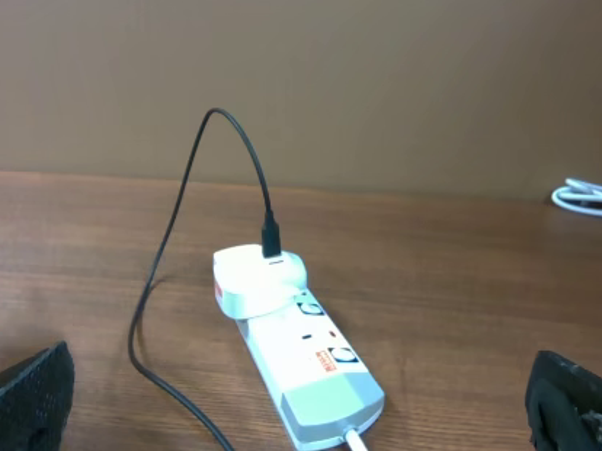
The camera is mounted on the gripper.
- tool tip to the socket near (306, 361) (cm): 23.5
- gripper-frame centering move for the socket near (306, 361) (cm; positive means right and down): [0.3, 16.0]
